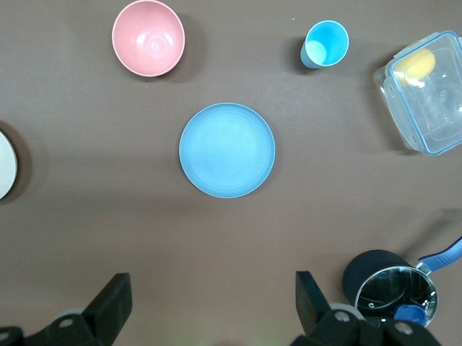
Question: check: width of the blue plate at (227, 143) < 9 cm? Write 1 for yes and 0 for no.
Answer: 0

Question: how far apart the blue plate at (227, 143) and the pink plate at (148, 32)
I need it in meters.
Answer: Roughly 0.276 m in a straight line.

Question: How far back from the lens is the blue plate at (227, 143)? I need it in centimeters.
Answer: It's 60.3 cm away.

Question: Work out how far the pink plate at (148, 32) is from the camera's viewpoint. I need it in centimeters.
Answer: Its depth is about 56.1 cm.

